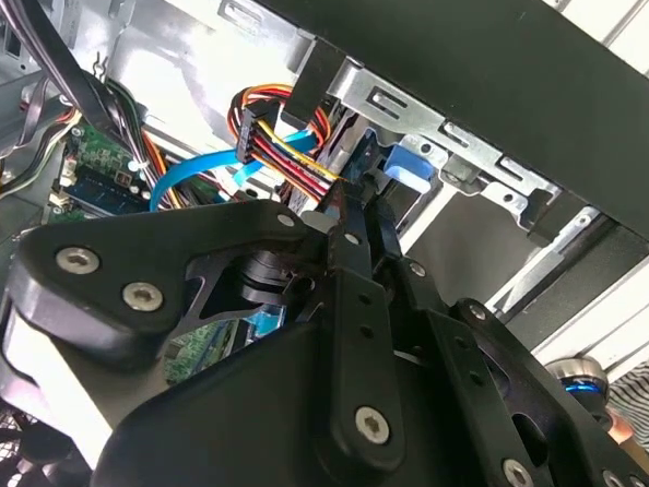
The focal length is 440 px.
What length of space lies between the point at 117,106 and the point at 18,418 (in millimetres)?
278

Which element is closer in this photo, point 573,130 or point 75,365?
point 75,365

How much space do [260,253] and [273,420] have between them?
0.154ft

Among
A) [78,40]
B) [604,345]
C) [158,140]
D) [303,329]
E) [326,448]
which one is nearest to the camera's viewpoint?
[326,448]

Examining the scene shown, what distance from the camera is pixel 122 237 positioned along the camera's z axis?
7.9 centimetres

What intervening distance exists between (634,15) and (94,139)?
361 mm

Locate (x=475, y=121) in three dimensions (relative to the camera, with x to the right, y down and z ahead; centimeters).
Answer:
(4.3, -3.5, 12.3)

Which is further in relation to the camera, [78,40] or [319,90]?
[78,40]

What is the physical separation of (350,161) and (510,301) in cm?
8.2

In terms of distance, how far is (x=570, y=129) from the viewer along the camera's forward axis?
12.3cm

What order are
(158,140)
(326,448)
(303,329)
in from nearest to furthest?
(326,448), (303,329), (158,140)

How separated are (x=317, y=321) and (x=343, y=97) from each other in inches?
2.76

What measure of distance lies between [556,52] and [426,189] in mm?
54

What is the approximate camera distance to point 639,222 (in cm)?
13.8

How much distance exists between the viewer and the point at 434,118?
0.13 meters

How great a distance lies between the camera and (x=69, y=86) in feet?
0.57

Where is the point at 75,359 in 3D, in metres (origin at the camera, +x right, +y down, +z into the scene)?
(-0.038, 0.018, 0.066)

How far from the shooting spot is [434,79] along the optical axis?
4.60 inches

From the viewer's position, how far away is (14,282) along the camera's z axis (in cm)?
6.7

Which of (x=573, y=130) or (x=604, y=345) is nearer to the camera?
(x=573, y=130)

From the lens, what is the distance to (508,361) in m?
0.10

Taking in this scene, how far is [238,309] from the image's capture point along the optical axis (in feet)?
0.35

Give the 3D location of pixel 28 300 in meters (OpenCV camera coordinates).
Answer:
(-0.045, 0.009, 0.066)
